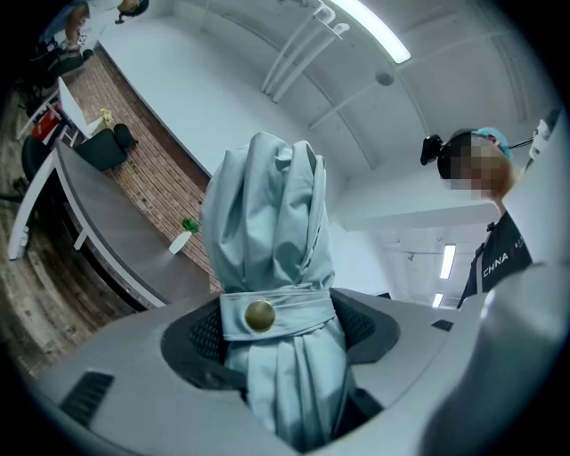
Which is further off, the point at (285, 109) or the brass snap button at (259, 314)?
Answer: the point at (285, 109)
